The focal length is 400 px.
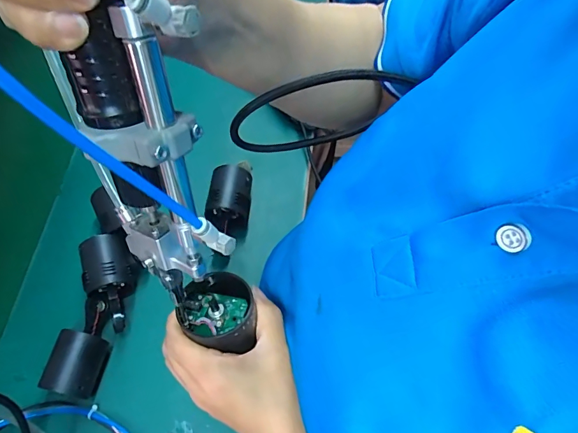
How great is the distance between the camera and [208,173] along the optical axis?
53.0cm

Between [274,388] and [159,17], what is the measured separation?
0.215m

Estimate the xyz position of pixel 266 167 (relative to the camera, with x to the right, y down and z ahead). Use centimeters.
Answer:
(-3.3, -6.3, 54.9)

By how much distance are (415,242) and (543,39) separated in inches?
3.58

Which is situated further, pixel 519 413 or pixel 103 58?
pixel 103 58

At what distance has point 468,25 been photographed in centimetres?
24.5

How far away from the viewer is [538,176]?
153 mm

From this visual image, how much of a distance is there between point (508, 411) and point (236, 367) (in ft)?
0.537

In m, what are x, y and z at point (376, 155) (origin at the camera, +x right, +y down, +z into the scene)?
(0.045, -0.032, 0.227)

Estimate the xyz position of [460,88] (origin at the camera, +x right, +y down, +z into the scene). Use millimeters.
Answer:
(76, -57, 200)

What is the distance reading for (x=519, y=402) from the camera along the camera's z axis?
13.4 centimetres

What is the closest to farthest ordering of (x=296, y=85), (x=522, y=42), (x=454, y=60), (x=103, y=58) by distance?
1. (x=103, y=58)
2. (x=522, y=42)
3. (x=454, y=60)
4. (x=296, y=85)

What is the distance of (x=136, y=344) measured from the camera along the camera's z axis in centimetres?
46.1

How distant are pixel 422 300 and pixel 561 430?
0.060 meters

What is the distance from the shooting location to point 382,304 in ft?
0.593

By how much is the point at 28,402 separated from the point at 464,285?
18.52 inches

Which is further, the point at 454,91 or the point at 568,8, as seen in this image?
the point at 454,91

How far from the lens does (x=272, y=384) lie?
253 mm

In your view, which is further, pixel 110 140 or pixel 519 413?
pixel 110 140

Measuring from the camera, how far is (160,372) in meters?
0.459

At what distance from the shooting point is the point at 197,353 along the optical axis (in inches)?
10.00

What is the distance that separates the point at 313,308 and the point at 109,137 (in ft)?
0.433

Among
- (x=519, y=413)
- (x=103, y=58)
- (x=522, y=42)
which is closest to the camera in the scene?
(x=519, y=413)
